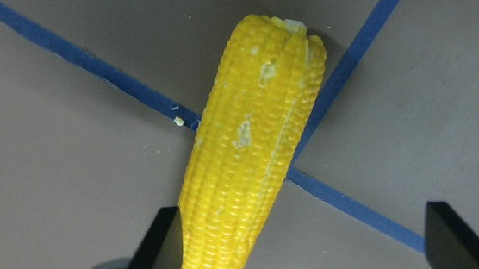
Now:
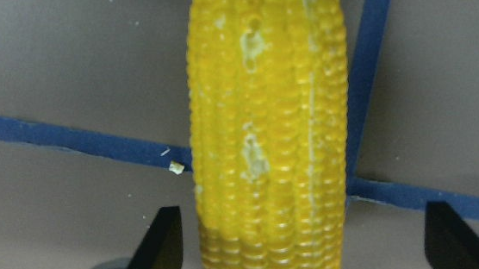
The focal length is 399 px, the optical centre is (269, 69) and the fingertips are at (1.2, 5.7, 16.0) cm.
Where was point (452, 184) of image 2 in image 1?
[352, 193]
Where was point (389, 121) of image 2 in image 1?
[328, 140]
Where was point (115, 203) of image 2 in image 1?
[128, 130]
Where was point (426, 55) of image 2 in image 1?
[367, 107]
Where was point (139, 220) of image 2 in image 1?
[141, 148]
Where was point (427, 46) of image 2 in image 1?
[369, 102]
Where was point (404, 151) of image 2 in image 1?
[330, 162]
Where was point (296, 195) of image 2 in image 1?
[260, 164]
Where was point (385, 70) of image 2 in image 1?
[338, 106]
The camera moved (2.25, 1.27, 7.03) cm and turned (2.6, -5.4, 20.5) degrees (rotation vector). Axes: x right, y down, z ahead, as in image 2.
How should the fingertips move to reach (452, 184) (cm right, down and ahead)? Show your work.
Same point in image 1: (352, 193)
Lens distortion: small
Without the rotation = (352, 193) rotated by (-2.6, 5.4, -20.5) degrees = (436, 171)
Shift in x = 436 − 452 = -16 px
Pixels from centre = 436 − 269 = 167 px
Depth = (focal length × move right − pixels from centre × move ahead) ÷ shift = (399 × 2.25 − 167 × 7.03) ÷ (-16) = (897.75 − 1174.01) ÷ (-16) = -276.26 ÷ (-16) = 17.3 cm
Right of the camera = (x − centre x) × depth ÷ focal length = (452 − 269) × 17.3 ÷ 399 = 7.9 cm
Down from the camera = (y − centre y) × depth ÷ focal length = (184 − 69) × 17.3 ÷ 399 = 5.0 cm
From the fingertips = (right, down, depth) − fingertips = (7.9, 5.0, 17.3) − (1.2, 5.7, 16.0) = (6.7, -0.7, 1.3) cm
If I closed now, would that point be between the fingertips? no
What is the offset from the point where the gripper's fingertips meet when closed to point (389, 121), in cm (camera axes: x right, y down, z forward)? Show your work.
Same point in image 1: (328, 140)
Lens distortion: small
Without the rotation = (328, 140) rotated by (-2.6, 5.4, -20.5) degrees = (392, 127)
Shift in y = 127 − 121 = 6 px, too small to triangulate
Estimated depth ≈ 16.3 cm
Right of the camera = (x − centre x) × depth ÷ focal length = (389 − 269) × 16.3 ÷ 399 = 4.9 cm
Down from the camera = (y − centre y) × depth ÷ focal length = (121 − 69) × 16.3 ÷ 399 = 2.1 cm
From the fingertips = (right, down, depth) − fingertips = (4.9, 2.1, 16.3) − (1.2, 5.7, 16.0) = (3.7, -3.6, 0.3) cm
If I closed now, would that point be between the fingertips? no
